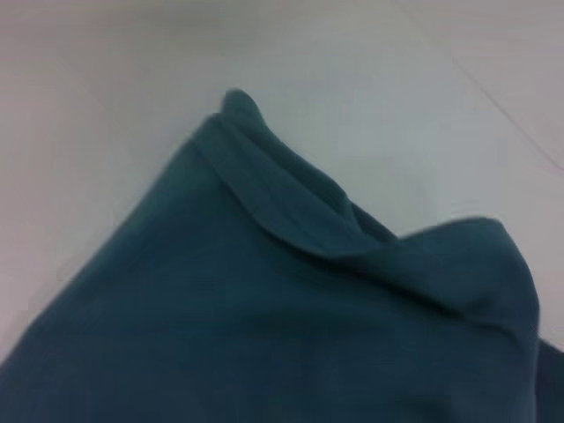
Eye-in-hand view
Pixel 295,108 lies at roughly 0.362 metres from the camera.
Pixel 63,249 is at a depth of 0.278 metres.
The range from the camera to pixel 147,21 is 0.356 metres.
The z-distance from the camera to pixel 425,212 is 0.356 metres.
